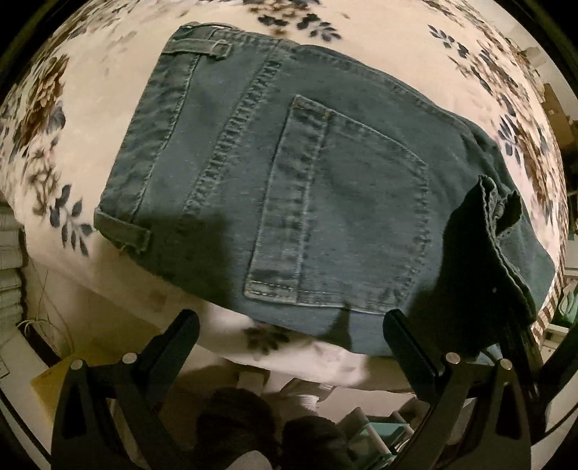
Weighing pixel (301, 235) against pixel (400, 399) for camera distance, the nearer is pixel (301, 235).
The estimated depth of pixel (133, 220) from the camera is 11.9 cm.
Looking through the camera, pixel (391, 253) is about 15.2 cm away.
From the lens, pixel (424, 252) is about 15.8 cm away.
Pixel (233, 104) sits 13.3 cm from the camera.
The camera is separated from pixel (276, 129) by 13.9 cm.
